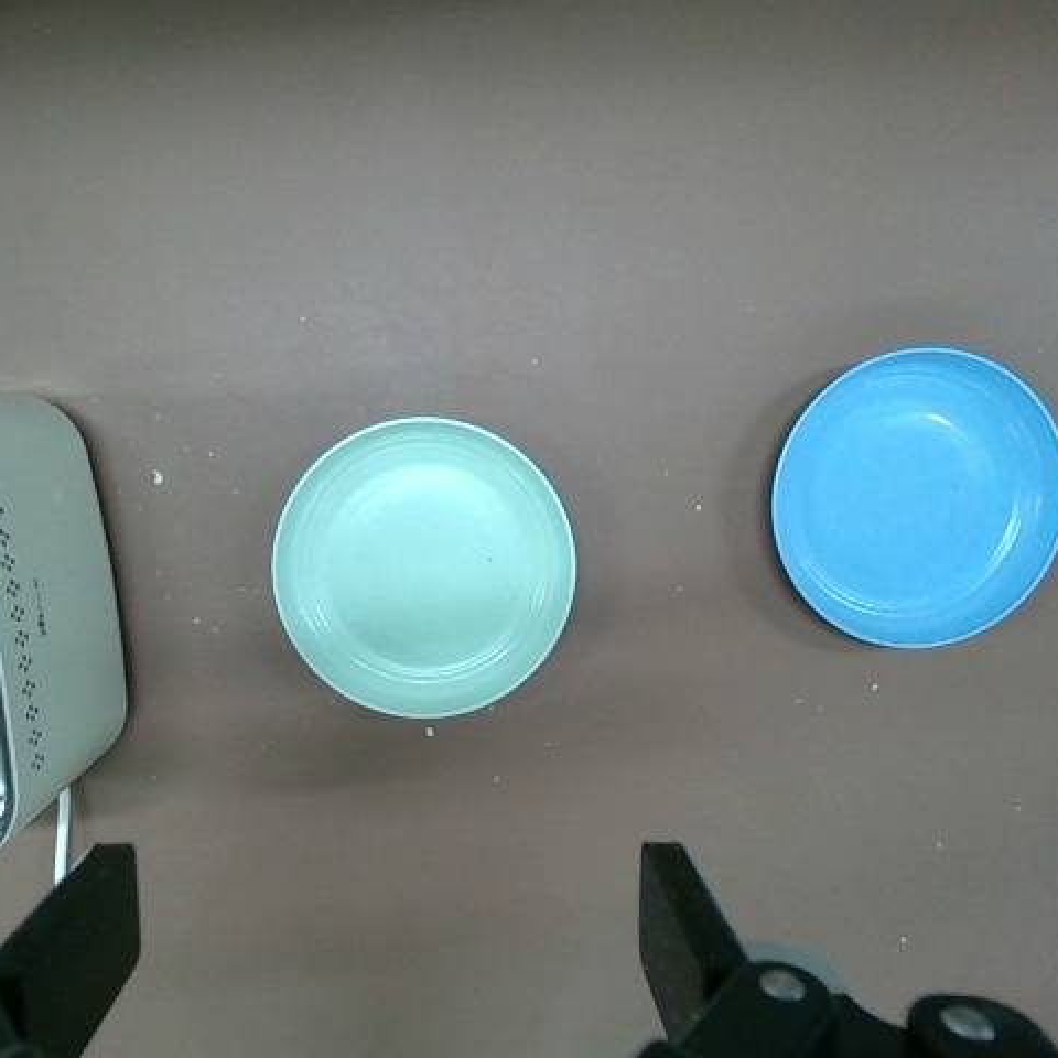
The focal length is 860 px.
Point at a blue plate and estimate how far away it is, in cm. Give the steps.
Position in the image: (920, 497)
Edges: (921, 349), (921, 646)
Size in the image = 646 - 349 = 297 px
Real size ≈ 19.8 cm
Distance = focal length * real size / size in the image = 860 * 19.8 / 297 = 57.3 cm
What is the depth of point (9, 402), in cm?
49.6
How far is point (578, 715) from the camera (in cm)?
59.7
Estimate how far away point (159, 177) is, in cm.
55.7
